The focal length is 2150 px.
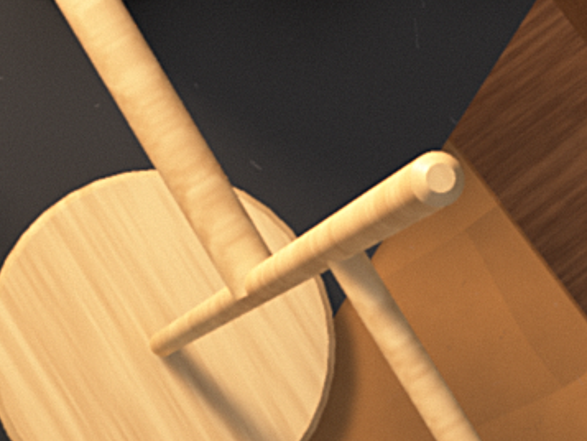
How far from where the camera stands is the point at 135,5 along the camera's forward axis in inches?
30.86

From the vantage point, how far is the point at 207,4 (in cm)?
78.8

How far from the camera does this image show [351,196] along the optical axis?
788 mm

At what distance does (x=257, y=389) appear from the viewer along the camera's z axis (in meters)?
0.760

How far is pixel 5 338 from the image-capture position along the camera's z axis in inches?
29.45
